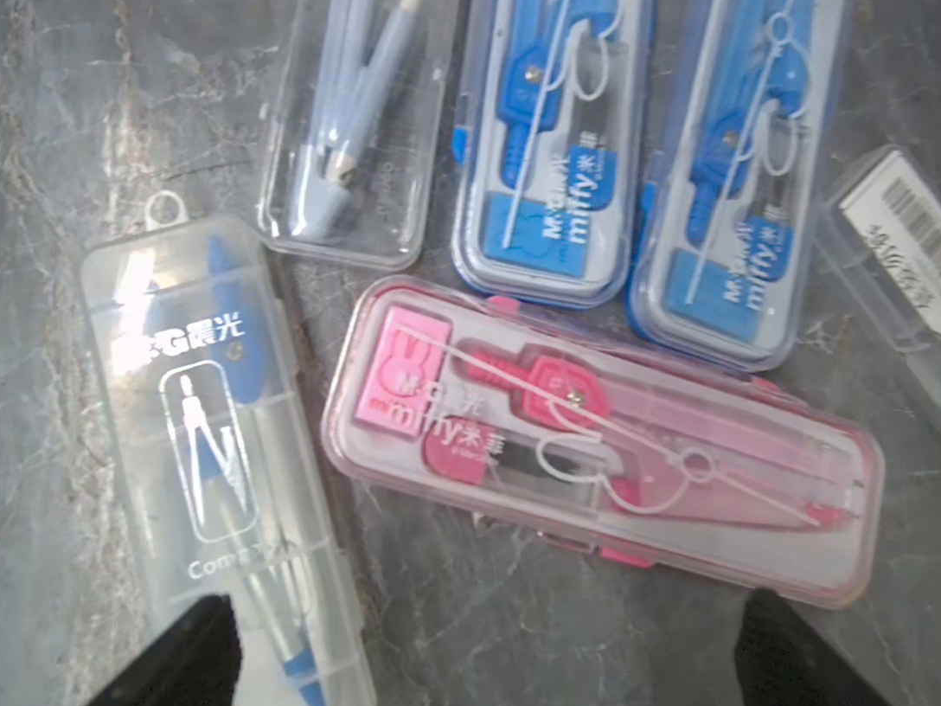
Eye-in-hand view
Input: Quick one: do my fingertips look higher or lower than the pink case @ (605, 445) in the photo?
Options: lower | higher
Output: lower
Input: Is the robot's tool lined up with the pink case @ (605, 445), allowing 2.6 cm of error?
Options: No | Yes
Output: No
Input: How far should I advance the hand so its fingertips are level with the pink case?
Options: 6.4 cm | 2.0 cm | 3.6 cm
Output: 6.4 cm
